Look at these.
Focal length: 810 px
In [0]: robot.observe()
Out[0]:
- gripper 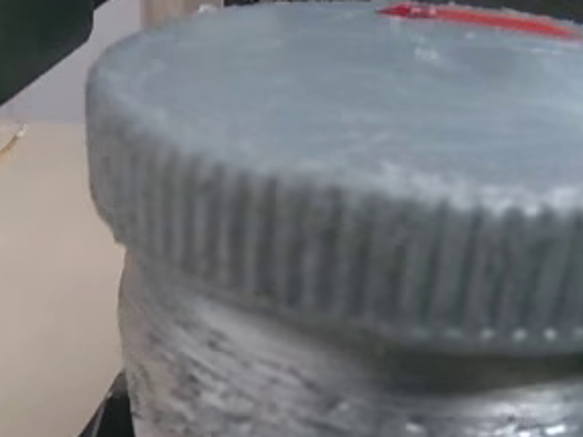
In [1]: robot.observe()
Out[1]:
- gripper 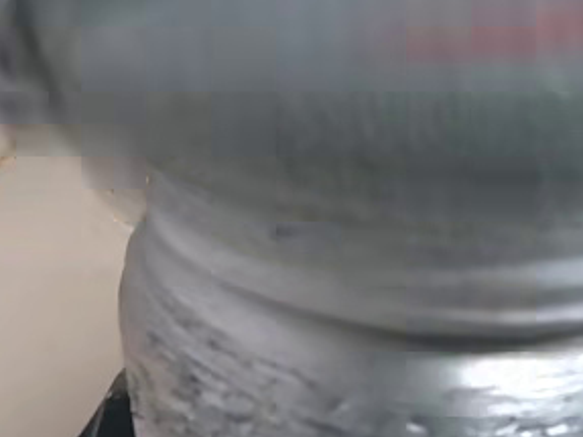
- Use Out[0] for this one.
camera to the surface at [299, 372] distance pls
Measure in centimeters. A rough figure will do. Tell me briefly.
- The surface at [299, 372] sits about 5 centimetres away.
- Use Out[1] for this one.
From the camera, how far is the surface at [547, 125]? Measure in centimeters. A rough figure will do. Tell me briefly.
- About 5 centimetres.
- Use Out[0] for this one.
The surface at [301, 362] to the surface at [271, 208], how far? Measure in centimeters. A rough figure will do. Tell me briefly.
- Just about 1 centimetre.
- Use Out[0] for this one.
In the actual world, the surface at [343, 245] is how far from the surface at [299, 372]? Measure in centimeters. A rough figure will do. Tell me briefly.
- Estimated: 1 centimetre.
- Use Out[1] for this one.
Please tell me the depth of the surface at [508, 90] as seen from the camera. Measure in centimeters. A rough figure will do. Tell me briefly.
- Its depth is about 6 centimetres.
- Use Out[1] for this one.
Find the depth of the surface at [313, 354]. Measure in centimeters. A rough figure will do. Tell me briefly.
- That's 5 centimetres.
